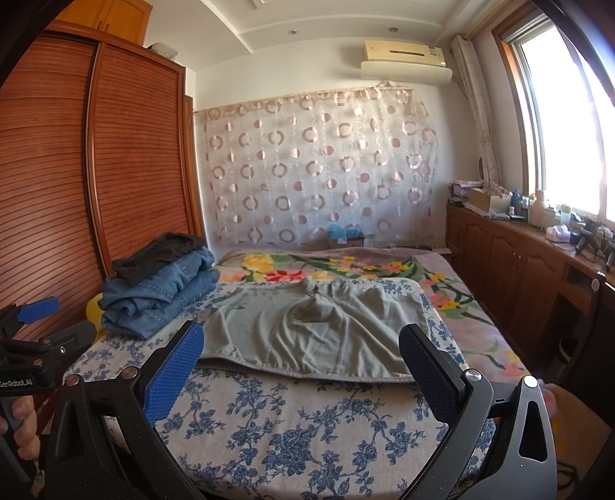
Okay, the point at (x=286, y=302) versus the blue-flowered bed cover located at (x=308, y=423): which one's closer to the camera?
The blue-flowered bed cover located at (x=308, y=423)
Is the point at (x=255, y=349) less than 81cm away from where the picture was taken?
Yes
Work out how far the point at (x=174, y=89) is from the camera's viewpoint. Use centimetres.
106.3cm
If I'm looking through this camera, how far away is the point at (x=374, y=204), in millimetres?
2078mm
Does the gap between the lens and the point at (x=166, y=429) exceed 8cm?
Yes
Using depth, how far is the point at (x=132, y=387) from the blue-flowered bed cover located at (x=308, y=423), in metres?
0.230m
